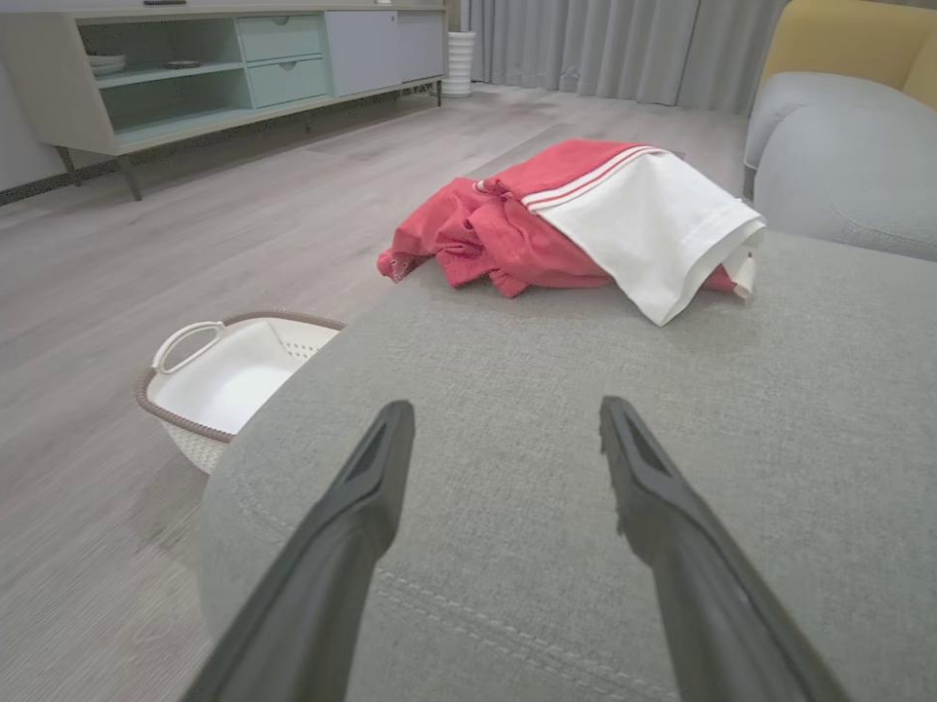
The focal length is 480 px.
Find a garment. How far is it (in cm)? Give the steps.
Position in the image: (502, 227)
Edges: (563, 286), (587, 140)
Size in the image = √((587 - 563)² + (286 - 140)²) = 148 px
Real size ≈ 10.9 cm
Depth = focal length · real size / size in the image = 480 · 10.9 / 148 = 35.4 cm
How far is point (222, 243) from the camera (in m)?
1.294
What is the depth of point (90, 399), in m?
0.799
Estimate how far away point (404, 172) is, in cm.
183.1
